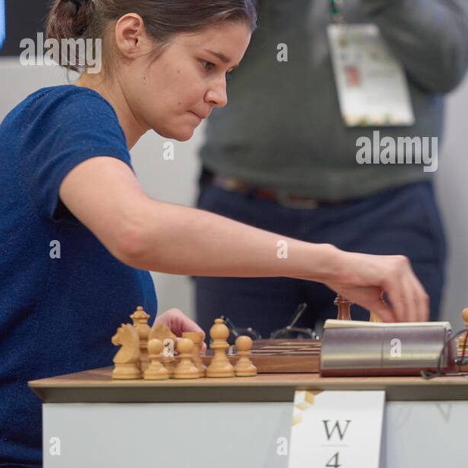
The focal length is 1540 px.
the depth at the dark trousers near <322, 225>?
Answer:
2.592m
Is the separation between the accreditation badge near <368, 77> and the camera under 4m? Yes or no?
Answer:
yes
